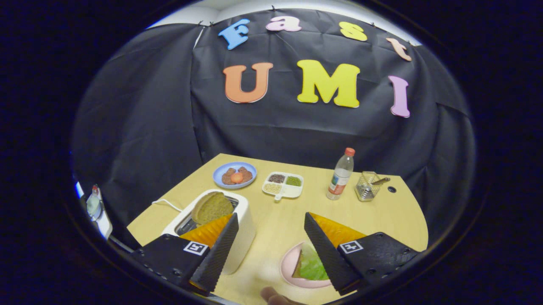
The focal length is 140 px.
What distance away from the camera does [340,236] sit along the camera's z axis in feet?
0.27

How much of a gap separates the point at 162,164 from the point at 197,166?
1.108 feet

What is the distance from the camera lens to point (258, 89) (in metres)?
0.70

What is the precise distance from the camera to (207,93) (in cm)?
73.7

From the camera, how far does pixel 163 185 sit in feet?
2.27

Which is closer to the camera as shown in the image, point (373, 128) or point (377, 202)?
point (377, 202)

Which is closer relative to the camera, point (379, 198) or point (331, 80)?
point (379, 198)

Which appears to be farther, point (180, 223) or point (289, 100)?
point (289, 100)

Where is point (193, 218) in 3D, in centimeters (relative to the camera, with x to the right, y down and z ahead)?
(-13.1, 11.6, 16.7)

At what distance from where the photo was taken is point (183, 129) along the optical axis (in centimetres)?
79.5

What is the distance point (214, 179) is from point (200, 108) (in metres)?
0.62

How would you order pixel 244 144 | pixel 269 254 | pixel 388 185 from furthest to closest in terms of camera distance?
pixel 244 144 → pixel 388 185 → pixel 269 254

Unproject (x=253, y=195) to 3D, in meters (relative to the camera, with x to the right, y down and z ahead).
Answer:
(-0.081, 0.174, 0.496)

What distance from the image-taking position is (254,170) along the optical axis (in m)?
0.61

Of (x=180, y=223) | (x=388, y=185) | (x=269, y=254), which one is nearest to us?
(x=180, y=223)

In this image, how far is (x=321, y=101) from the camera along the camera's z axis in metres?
0.67

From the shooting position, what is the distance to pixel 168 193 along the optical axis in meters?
0.42

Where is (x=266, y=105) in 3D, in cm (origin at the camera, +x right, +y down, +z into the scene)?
(-5.2, -32.6, 72.8)

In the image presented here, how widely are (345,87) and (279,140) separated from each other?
0.54 m

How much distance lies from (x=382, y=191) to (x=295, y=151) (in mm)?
556

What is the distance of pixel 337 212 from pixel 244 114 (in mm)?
746

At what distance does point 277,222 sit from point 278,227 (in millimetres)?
23

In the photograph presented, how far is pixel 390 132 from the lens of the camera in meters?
0.62
